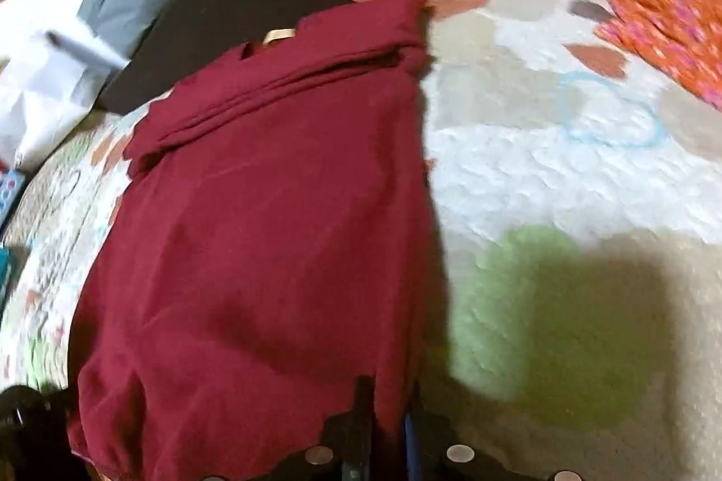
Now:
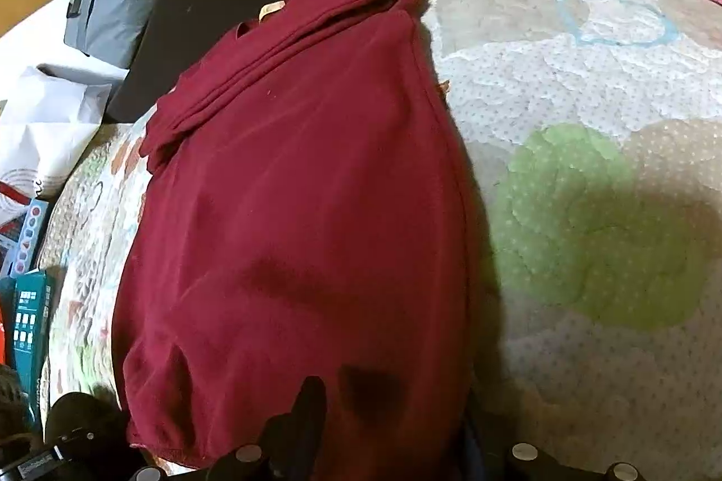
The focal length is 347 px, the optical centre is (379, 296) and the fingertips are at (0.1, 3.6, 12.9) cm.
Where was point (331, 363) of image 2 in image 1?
[286, 423]
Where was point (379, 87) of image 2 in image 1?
[369, 151]
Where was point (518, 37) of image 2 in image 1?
[511, 124]
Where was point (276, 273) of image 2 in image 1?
[243, 324]
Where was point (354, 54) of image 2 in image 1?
[351, 109]
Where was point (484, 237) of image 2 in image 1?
[444, 329]
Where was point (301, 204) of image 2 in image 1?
[273, 259]
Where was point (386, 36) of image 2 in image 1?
[385, 97]
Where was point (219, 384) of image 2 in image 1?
[174, 419]
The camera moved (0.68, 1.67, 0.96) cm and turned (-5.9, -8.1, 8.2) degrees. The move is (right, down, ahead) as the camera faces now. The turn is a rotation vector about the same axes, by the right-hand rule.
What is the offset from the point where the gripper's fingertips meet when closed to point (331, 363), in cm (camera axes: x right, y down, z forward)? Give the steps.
Match in image 1: (286, 423)
Lens distortion: too large to triangulate
Estimated depth ≈ 14.2 cm
Right of the camera = (x − centre x) × depth ÷ focal length = (331 − 379) × 14.2 ÷ 347 = -2.0 cm
Down from the camera = (y − centre y) × depth ÷ focal length = (363 − 296) × 14.2 ÷ 347 = 2.7 cm
Offset = (right, down, depth) − fingertips = (-2.0, 2.7, 14.2) − (0.1, 3.6, 12.9) = (-2.1, -0.9, 1.3) cm
Would closing now pinch that exact spot? maybe
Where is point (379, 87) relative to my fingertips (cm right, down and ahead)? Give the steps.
Match in image 1: (369, 151)
Lens distortion: too large to triangulate
Estimated depth ≈ 17.0 cm
Right of the camera ≈ 0.0 cm
Down from the camera ≈ -11.8 cm
Offset = (right, down, depth) − fingertips = (0.0, -11.8, 17.0) − (0.1, 3.6, 12.9) = (-0.1, -15.4, 4.1) cm
Would closing now pinch that exact spot? no
